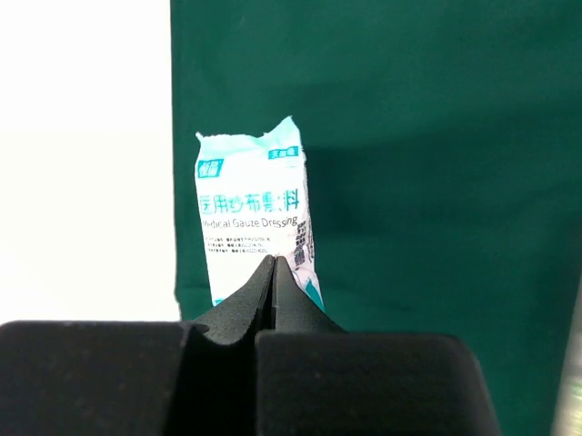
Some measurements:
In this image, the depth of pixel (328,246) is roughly 25.1 cm.
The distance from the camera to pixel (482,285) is 23.6 cm.
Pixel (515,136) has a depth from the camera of 21.7 cm.
